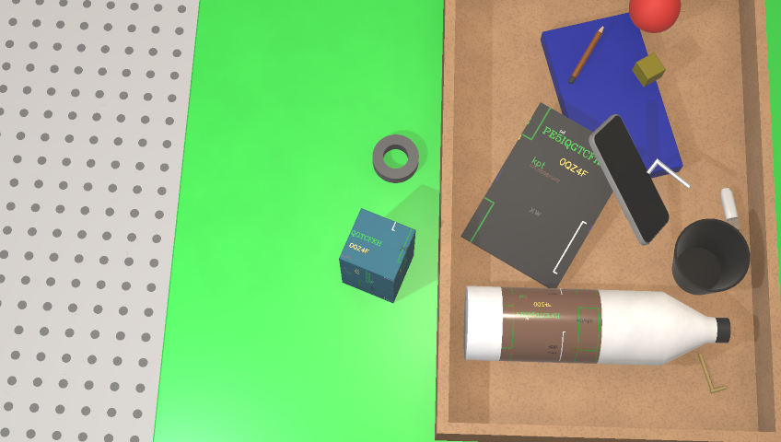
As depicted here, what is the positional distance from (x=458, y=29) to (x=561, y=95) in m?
0.165

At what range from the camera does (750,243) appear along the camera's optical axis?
164.3 cm

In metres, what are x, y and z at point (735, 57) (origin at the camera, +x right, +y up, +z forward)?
(0.447, 0.212, 1.712)

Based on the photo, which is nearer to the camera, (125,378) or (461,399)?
(461,399)

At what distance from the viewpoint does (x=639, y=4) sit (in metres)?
1.650

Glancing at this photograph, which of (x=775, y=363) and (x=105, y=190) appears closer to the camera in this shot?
(x=775, y=363)

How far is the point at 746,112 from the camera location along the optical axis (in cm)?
167.9

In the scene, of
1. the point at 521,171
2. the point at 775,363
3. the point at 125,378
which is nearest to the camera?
the point at 775,363

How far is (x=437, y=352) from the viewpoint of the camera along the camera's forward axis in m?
1.553

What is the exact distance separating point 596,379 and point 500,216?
0.752ft

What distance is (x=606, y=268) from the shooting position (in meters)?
1.636

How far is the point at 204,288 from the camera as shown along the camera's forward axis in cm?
163.0

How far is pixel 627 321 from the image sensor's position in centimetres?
152.8

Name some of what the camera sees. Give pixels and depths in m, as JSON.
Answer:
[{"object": "cup", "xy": [710, 257], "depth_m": 1.636}]

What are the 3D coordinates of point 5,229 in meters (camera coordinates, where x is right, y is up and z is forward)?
(-0.687, -0.016, 2.356)

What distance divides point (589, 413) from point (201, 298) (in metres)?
0.493

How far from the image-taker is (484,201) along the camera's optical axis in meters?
1.628

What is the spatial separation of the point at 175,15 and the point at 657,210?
3.863 ft
